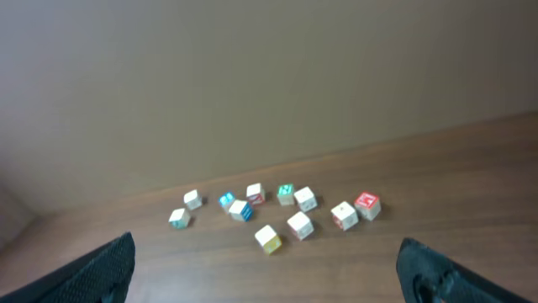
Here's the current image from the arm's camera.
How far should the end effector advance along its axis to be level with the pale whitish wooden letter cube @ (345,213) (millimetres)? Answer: ~296 mm.
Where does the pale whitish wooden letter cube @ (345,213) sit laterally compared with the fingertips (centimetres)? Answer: Right: 12.8 cm.
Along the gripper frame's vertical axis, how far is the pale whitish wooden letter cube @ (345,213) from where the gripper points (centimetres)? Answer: Down: 20.9 cm.
